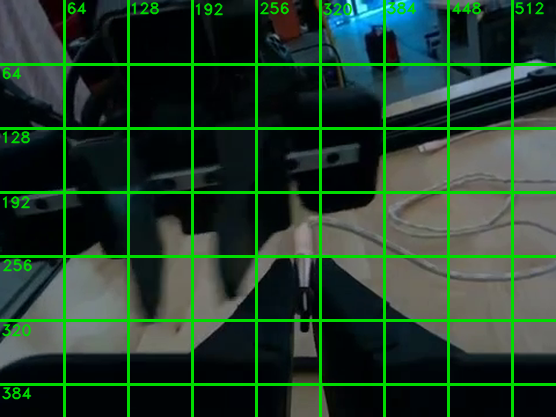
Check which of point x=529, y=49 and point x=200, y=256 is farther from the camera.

point x=529, y=49

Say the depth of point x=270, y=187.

16.2cm

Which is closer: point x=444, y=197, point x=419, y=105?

point x=444, y=197

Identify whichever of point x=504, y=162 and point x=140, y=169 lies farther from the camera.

point x=504, y=162

